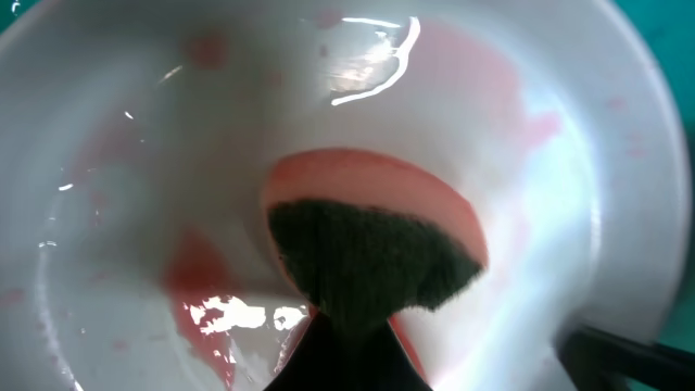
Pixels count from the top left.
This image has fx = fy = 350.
closer one? the surface at (220, 143) / the surface at (566, 247) -> The surface at (220, 143)
Please estimate how far the surface at (220, 143) lies from the surface at (566, 247). Round it. -> 0.12 m
Checking: how far is the surface at (129, 332) from my camera right now? Round it. -> 0.10 m
Compare the depth of the surface at (187, 134) and the surface at (667, 253); which is closer to the camera? -> The surface at (187, 134)
From where the camera stands, is the surface at (594, 330) or the surface at (54, 154) closer? -> The surface at (54, 154)
What is the Euclidean distance between the surface at (129, 332) and the surface at (594, 330)? Round it. -> 0.15 m
